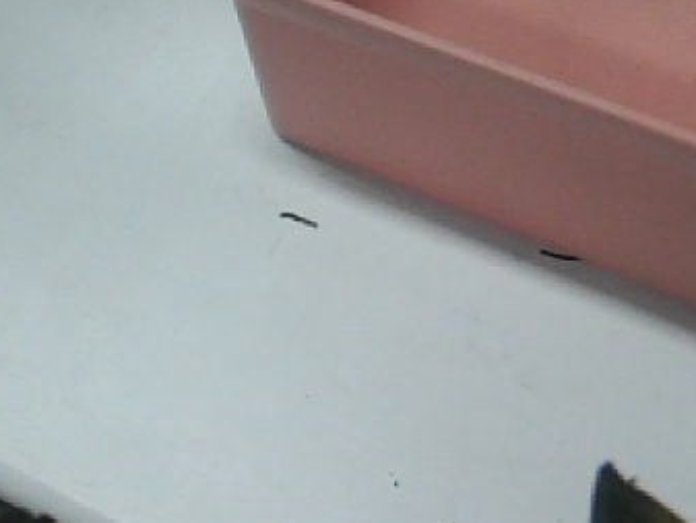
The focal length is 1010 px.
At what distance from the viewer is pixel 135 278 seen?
0.375m

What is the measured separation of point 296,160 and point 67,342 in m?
0.112

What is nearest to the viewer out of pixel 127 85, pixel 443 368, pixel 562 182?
pixel 562 182

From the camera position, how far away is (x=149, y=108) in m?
0.409

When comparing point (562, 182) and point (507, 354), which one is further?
point (507, 354)

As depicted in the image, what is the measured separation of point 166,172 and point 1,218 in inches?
2.57

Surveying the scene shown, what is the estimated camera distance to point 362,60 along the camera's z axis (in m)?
0.323

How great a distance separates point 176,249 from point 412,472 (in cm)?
12.1

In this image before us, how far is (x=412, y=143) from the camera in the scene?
35.7 centimetres

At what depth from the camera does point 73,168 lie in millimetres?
396

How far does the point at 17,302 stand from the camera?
14.58 inches

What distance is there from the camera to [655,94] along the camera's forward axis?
41.0cm

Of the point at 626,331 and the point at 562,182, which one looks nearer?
the point at 562,182

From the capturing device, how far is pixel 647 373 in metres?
0.361

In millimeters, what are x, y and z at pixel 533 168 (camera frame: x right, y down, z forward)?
(60, -30, 334)

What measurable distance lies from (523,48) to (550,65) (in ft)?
0.043

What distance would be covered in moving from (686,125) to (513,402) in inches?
5.26

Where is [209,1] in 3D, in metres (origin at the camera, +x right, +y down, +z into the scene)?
(-0.059, -0.110, 0.433)

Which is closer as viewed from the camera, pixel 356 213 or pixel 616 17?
pixel 356 213

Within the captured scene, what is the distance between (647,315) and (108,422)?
0.641ft

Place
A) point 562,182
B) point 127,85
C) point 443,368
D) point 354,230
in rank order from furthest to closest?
point 127,85
point 354,230
point 443,368
point 562,182

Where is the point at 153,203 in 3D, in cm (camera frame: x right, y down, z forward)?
(-7.5, -2.2, 39.0)

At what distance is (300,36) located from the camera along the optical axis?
326 millimetres
